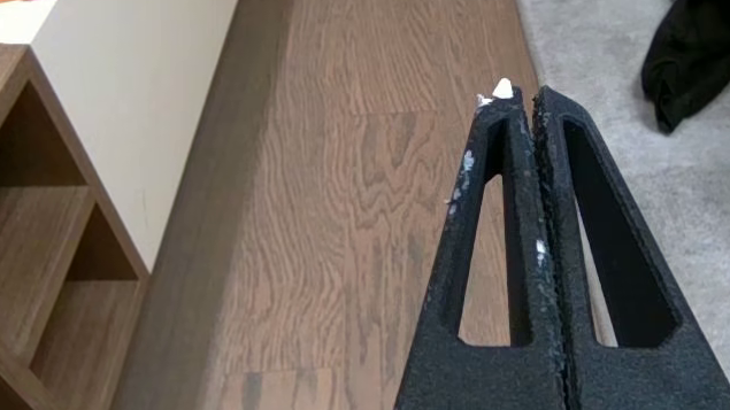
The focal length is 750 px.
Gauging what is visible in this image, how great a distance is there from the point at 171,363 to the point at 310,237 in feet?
0.69

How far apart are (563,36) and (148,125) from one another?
656 millimetres

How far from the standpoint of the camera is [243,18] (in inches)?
48.33

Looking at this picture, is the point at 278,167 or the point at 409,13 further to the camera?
the point at 409,13

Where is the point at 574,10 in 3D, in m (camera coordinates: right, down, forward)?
(0.338, -0.314, 1.156)

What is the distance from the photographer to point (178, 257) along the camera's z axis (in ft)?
3.07

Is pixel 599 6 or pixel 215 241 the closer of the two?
pixel 215 241

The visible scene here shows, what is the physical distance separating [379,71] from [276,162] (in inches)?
8.66

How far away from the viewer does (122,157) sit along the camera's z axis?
0.70 metres

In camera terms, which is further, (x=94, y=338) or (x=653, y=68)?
(x=653, y=68)

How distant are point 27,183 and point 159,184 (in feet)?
0.54

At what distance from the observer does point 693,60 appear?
1.01 m

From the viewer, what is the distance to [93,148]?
63.9 cm

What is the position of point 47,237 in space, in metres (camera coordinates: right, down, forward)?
(-0.244, 0.023, 0.621)

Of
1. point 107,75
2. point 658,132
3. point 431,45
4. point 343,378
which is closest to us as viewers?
point 107,75

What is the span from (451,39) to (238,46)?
33.1 cm

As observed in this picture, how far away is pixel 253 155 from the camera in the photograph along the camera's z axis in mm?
1033

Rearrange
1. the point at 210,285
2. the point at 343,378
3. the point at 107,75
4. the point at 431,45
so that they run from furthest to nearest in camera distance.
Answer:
1. the point at 431,45
2. the point at 210,285
3. the point at 343,378
4. the point at 107,75

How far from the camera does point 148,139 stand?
0.76 m

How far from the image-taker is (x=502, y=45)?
112.4 cm

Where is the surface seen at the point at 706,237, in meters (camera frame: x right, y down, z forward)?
(0.411, 0.040, 0.859)

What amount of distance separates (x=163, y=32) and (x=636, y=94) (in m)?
0.64

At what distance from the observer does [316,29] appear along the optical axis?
3.921 ft
